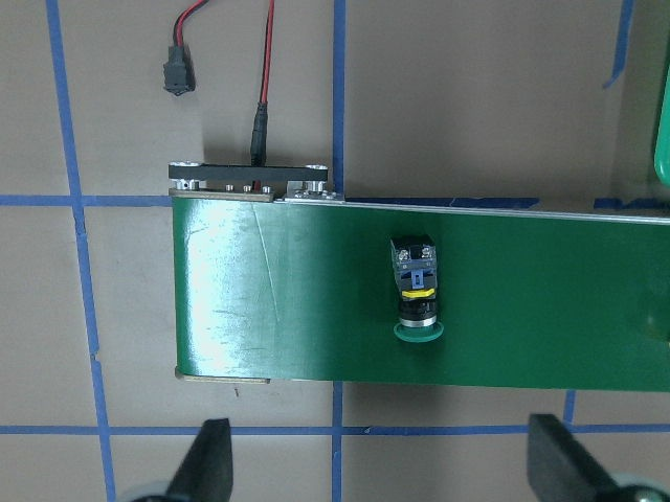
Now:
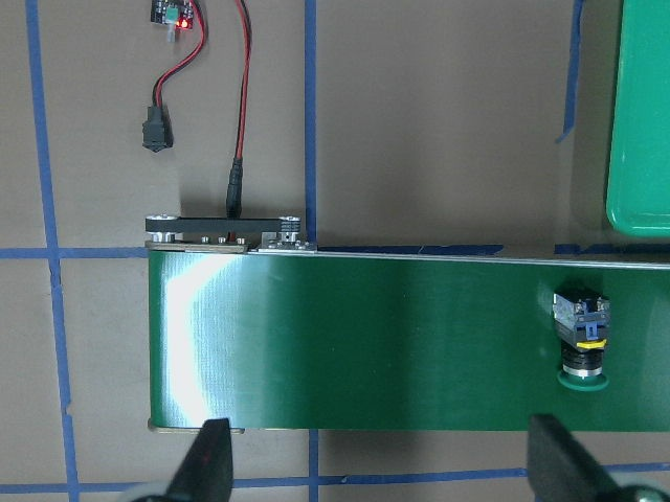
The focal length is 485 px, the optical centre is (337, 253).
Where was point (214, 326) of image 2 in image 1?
[239, 277]
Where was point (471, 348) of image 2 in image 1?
[502, 304]
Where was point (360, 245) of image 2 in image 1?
[389, 196]
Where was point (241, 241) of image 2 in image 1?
[266, 189]
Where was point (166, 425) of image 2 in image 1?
[193, 373]
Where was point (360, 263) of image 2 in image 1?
[390, 214]
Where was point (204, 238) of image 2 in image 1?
[229, 187]
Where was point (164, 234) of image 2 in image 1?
[188, 182]
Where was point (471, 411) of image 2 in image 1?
[499, 367]
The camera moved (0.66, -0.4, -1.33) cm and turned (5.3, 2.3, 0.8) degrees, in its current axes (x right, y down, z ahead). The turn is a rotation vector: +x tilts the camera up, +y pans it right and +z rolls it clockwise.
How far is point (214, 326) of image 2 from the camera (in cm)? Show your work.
Same point in image 1: (239, 277)
Lens distortion: small
Corrected for the turn = (239, 277) rotated by (-5.3, -2.3, -0.8) degrees = (218, 324)
Shift in x = 218 − 214 = 4 px, too small to triangulate
Depth by eye ≈ 39.4 cm
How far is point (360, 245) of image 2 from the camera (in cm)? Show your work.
Same point in image 1: (389, 196)
Lens distortion: small
Corrected for the turn = (389, 196) rotated by (-5.3, -2.3, -0.8) degrees = (369, 241)
Shift in x = 369 − 360 = 9 px, too small to triangulate
Depth by eye ≈ 46.4 cm
